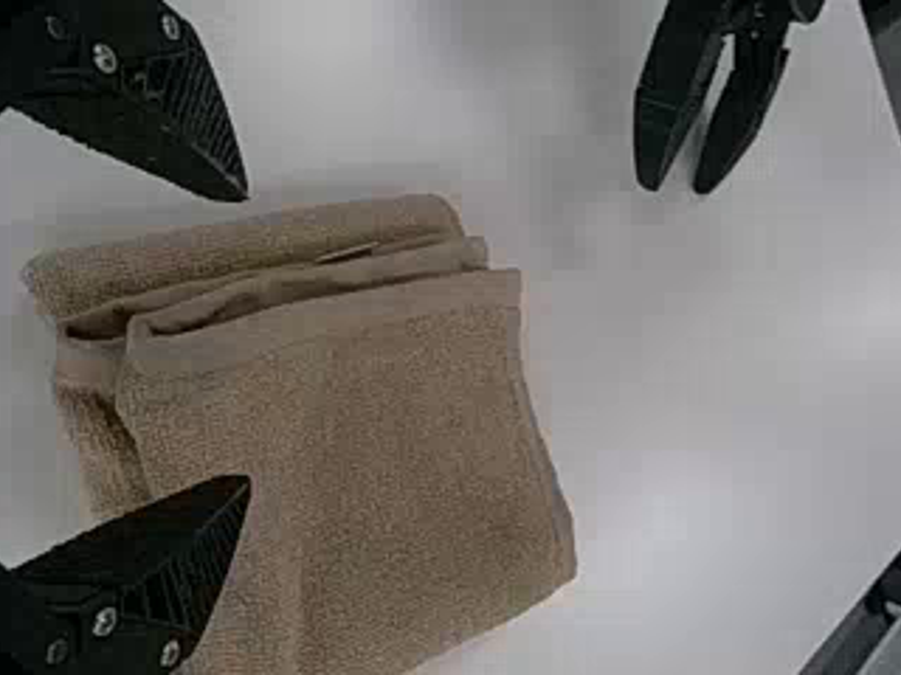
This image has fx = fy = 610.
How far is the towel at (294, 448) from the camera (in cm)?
24.3
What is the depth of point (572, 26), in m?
0.367
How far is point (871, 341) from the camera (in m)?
0.492
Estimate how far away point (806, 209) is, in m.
0.463
